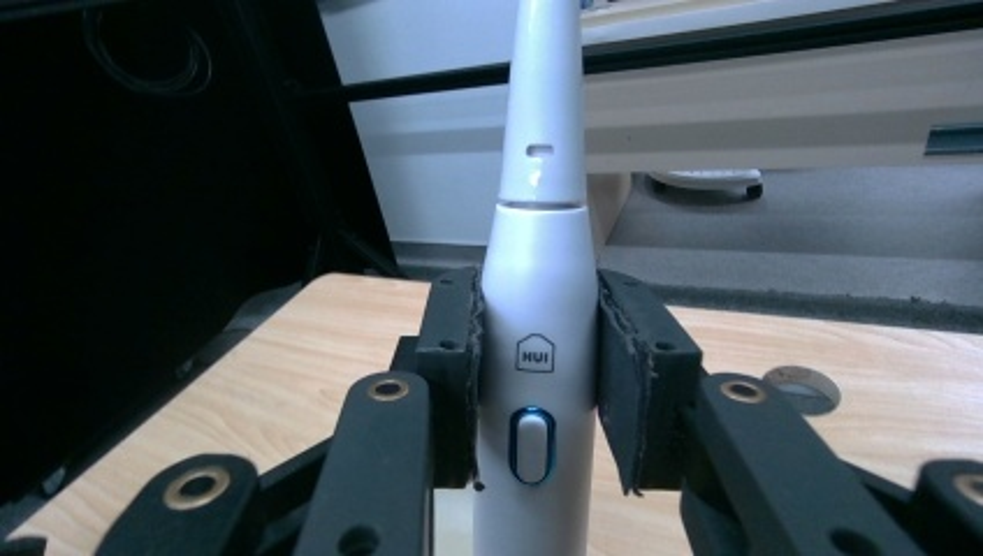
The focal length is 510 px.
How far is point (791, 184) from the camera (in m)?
1.721
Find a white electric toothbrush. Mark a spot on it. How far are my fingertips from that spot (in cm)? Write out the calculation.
Where the fingertips would meet: at (530, 307), depth ≈ 11.2 cm
White electric toothbrush: at (541, 272), depth ≈ 8.9 cm
Ahead = object depth - fingertip depth = 8.9 - 11.2 = -2.3 cm
Right of the fingertips ≈ 0.0 cm
Down from the fingertips ≈ -0.7 cm
Total distance = √(ahead² + right² + down²) = √((-2.3)² + 0.0² + (-0.7)²) = 2.4 cm
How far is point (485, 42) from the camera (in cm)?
137.6
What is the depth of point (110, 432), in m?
1.140
